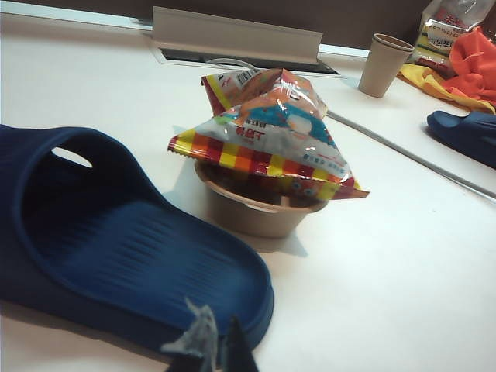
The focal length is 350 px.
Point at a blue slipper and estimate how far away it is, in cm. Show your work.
Pixel: (101, 255)
Edges: (99, 329), (149, 181)
Size in the image = √((149 - 99)² + (329 - 181)²) = 156 px
Real size ≈ 10.5 cm
Distance from the camera = focal length · real size / size in the image = 350 · 10.5 / 156 = 23.6 cm
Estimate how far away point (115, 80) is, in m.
0.47
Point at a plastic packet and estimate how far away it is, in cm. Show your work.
Pixel: (266, 131)
Edges: (261, 185), (306, 79)
Size in the image = √((306 - 261)² + (185 - 79)²) = 115 px
Real size ≈ 9.0 cm
Distance from the camera = focal length · real size / size in the image = 350 · 9.0 / 115 = 27.4 cm
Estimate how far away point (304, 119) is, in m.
0.26
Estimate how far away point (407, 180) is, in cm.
45.1
